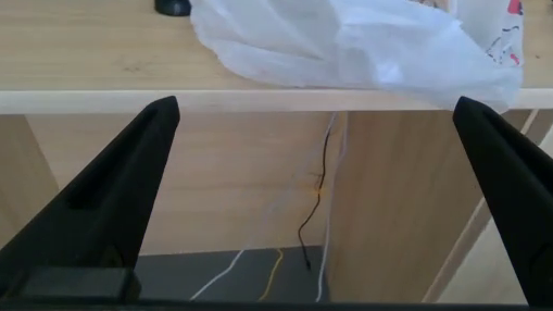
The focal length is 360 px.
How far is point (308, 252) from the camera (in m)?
1.072
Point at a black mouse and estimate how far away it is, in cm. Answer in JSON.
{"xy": [174, 5], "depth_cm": 33.8}
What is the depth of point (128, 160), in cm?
9.5
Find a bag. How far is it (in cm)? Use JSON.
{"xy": [299, 26], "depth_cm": 22.1}
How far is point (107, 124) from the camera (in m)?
0.762
